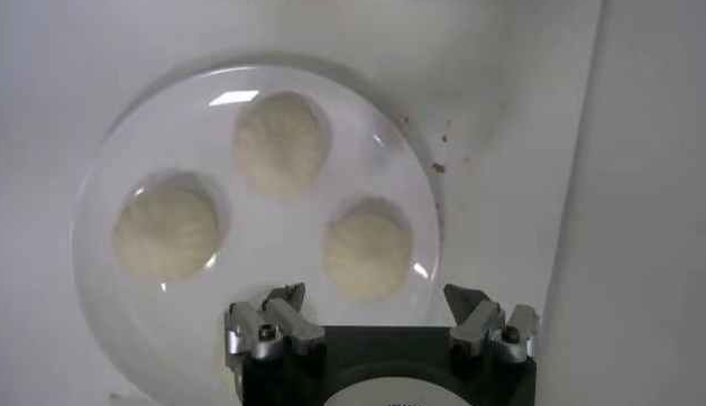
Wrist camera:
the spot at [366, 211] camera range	35.6 centimeters
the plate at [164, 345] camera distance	33.1 centimeters
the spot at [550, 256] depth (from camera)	39.5 centimeters
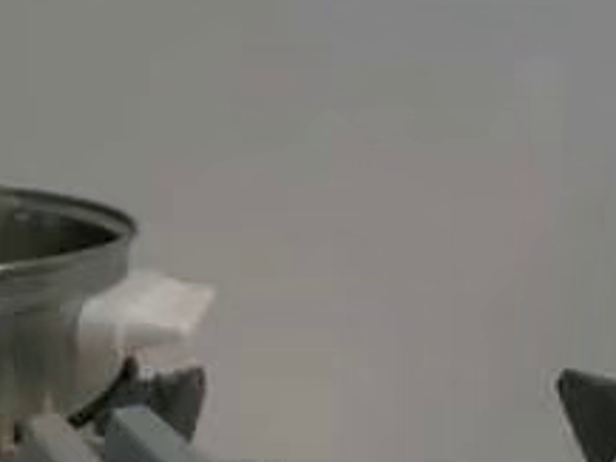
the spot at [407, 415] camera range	74.4 centimeters
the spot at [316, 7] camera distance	70.1 centimeters
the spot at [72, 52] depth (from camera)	71.4 centimeters
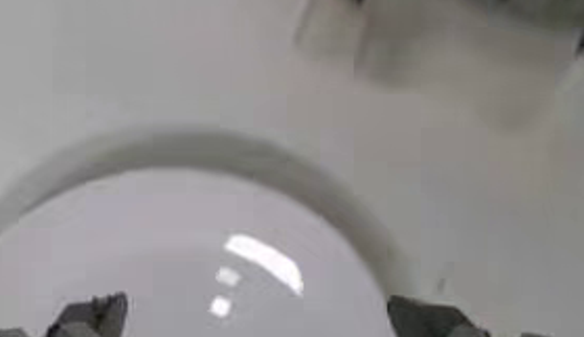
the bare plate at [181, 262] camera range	44.1 centimeters
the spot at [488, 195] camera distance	49.0 centimeters
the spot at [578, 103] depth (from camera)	49.8 centimeters
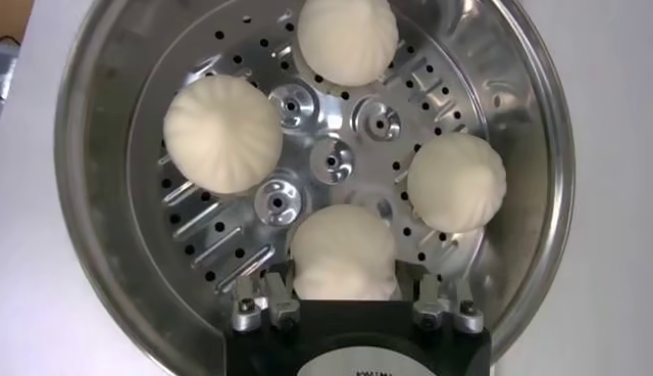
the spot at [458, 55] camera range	28.0 centimeters
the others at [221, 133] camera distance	19.8 centimeters
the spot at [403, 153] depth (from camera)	27.6 centimeters
